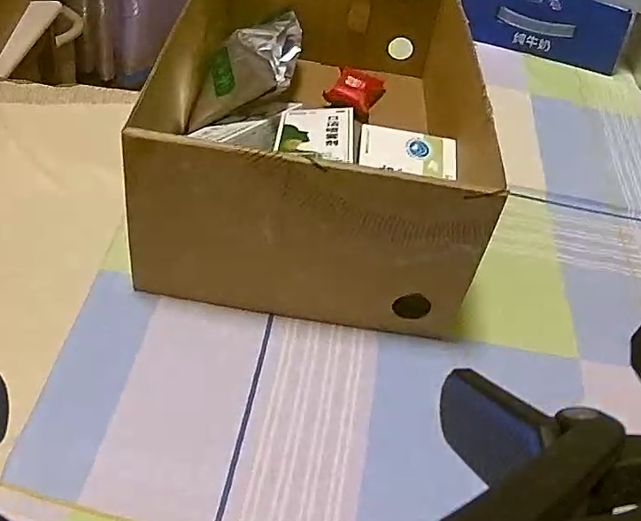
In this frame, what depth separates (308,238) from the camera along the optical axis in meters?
0.381

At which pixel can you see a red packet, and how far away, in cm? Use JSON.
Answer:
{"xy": [353, 88], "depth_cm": 59.8}

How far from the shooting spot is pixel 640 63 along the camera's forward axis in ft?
2.413

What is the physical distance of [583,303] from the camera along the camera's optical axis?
0.485 metres

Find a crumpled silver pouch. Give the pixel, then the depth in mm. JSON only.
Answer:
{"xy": [250, 66], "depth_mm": 525}

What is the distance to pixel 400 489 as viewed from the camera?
361 mm

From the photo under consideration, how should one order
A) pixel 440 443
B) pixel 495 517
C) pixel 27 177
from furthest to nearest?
pixel 27 177
pixel 440 443
pixel 495 517

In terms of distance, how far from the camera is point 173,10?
179.5 centimetres

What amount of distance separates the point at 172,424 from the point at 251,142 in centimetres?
22.5

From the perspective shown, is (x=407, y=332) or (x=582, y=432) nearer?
(x=582, y=432)

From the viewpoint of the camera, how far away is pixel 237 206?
1.209 ft

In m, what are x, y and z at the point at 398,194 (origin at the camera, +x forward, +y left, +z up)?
(0.353, -0.042, 0.035)

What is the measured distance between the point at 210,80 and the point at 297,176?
0.768 ft

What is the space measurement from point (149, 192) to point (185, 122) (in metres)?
0.162

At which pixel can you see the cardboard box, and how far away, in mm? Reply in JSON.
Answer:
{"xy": [303, 225], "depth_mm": 374}

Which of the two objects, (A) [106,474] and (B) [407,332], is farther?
(B) [407,332]

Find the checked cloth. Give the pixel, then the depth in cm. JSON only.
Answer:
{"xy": [568, 198], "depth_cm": 57.3}

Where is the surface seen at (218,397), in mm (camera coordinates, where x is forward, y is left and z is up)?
(386, 60, -82)

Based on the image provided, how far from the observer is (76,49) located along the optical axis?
1788 millimetres

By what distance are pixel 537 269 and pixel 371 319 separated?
0.160m

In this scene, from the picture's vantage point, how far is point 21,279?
0.764m
